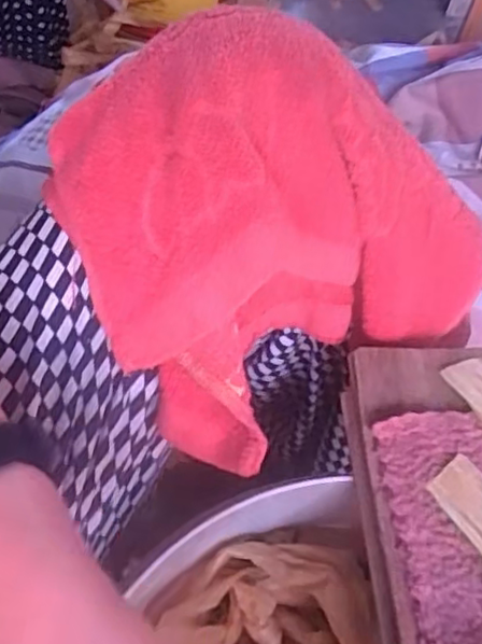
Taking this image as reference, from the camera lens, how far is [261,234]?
0.288 m

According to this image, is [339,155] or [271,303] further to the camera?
[271,303]

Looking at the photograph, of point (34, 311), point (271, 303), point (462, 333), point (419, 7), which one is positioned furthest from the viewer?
point (419, 7)

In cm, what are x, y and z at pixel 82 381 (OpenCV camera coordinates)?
(-7.5, 2.7, 33.2)

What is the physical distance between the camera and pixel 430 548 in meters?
0.331

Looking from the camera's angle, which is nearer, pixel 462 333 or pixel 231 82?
pixel 231 82

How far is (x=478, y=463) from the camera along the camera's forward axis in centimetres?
35.3

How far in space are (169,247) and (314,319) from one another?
0.348 feet

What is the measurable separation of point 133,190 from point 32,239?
0.063 m

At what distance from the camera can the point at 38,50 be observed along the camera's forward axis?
0.742 m

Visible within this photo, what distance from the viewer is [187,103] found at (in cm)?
30.2

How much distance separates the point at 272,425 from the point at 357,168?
0.901 ft

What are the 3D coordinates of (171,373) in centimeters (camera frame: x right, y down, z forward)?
(-3.2, 2.2, 32.5)

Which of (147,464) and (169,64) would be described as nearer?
(169,64)

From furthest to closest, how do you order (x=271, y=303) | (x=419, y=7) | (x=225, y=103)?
(x=419, y=7) > (x=271, y=303) > (x=225, y=103)

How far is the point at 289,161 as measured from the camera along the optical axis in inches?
12.44

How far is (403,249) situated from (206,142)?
12.4cm

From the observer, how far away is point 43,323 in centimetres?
32.7

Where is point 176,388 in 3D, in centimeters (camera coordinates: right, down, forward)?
(-3.0, 2.9, 32.8)

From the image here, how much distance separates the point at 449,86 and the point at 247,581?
506 millimetres

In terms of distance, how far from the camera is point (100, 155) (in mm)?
317

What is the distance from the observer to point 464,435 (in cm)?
35.8

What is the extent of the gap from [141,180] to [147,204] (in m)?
0.012
